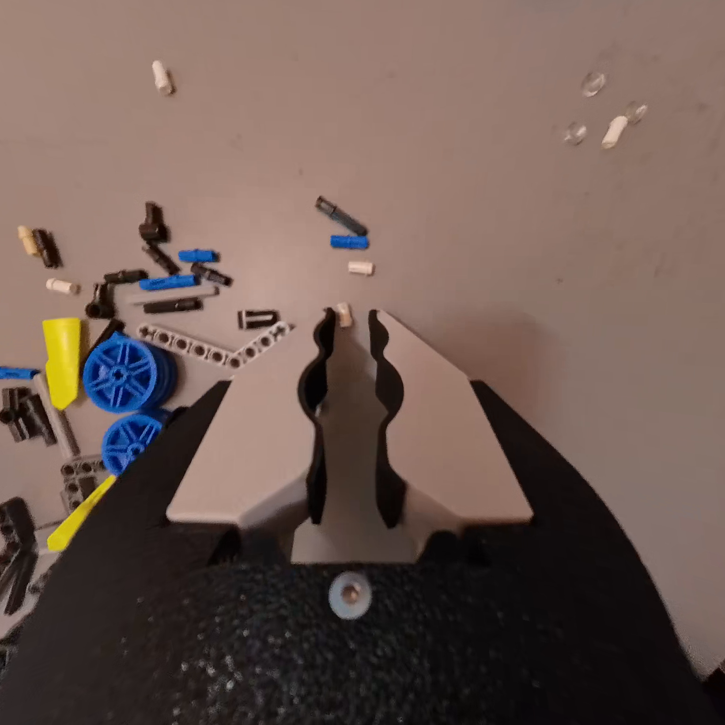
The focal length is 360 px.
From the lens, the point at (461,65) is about 0.142 m away.
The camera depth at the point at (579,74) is 0.142 m.
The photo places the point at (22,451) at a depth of 0.161 m.
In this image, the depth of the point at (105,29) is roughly 0.140 m.
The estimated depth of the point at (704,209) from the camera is 0.148 m.
